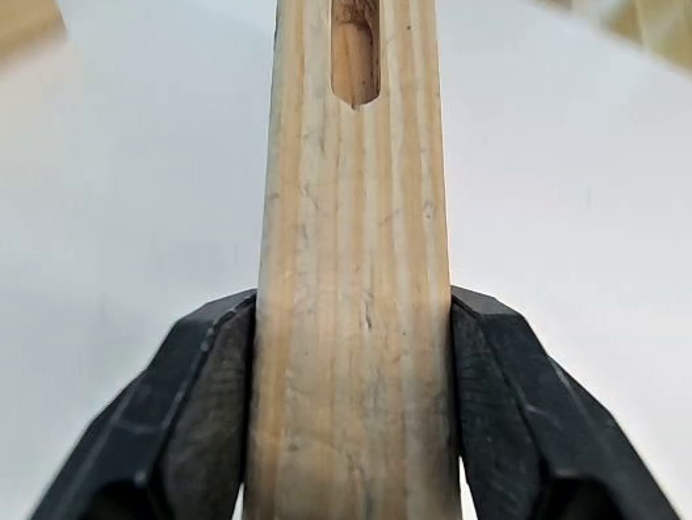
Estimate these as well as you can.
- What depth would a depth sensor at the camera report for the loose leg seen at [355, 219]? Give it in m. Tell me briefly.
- About 0.087 m.
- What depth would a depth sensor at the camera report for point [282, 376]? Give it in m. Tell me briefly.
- About 0.075 m.
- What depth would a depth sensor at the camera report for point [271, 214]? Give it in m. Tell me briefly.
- About 0.089 m.
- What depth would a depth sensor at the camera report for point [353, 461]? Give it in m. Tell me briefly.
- About 0.070 m.
